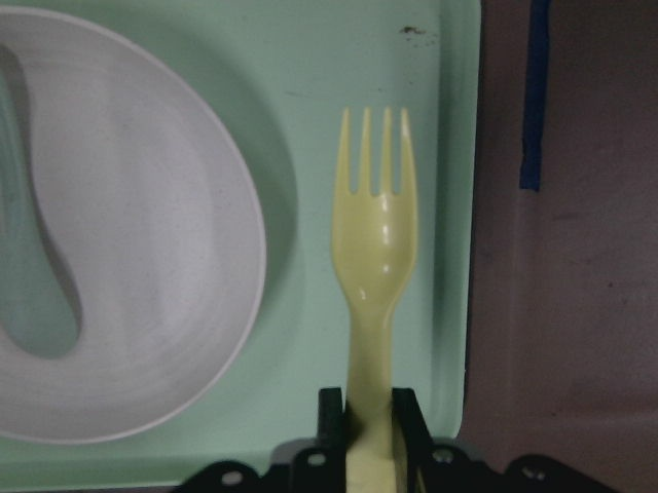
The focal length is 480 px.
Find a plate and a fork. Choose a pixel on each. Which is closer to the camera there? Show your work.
Plate: pixel (149, 207), depth ≈ 22.9 cm
Fork: pixel (375, 225), depth ≈ 15.6 cm
Compare the depths: 15.6 < 22.9
Answer: fork
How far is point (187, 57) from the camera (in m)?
0.215
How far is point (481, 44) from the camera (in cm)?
22.0
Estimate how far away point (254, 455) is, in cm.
26.9
